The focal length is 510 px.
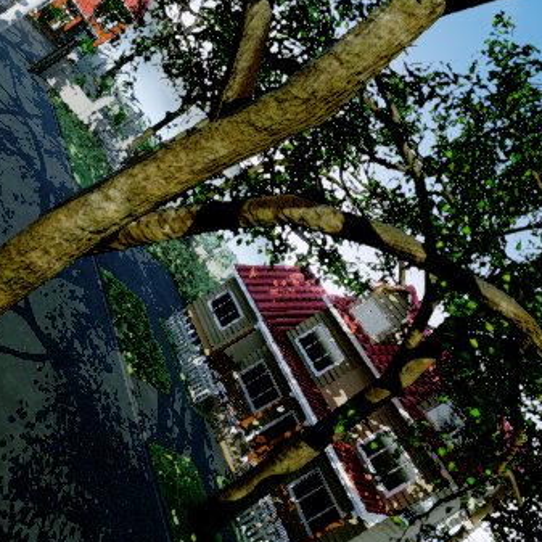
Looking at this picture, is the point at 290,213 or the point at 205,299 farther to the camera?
the point at 205,299

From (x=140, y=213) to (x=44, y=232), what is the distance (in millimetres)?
907

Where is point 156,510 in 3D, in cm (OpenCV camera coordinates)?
(-270, 549, 1224)

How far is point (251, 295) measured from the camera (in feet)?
83.4

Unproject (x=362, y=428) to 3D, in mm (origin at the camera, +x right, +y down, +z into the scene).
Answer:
(3307, 5787, 20269)

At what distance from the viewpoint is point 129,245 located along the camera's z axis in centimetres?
498

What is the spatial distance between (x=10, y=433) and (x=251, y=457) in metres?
11.8

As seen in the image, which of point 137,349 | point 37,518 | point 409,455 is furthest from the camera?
point 409,455

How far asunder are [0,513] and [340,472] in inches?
485

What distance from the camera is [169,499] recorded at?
43.2 feet

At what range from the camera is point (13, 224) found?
1304 cm

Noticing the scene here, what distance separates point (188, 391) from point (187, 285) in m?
11.0

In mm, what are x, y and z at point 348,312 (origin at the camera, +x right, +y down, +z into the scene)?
(3206, 1697, 22809)

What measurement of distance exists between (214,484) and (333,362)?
24.8ft

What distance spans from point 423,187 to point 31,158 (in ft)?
42.9

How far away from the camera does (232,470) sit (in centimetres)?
1852

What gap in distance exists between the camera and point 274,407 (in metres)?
19.9

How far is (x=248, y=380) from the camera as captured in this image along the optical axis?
74.9 feet

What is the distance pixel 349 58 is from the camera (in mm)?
4513

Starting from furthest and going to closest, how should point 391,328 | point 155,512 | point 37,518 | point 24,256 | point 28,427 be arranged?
point 391,328 → point 155,512 → point 28,427 → point 37,518 → point 24,256

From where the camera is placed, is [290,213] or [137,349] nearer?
[290,213]

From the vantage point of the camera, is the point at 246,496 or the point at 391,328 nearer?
the point at 246,496

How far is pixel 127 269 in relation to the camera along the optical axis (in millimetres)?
20759
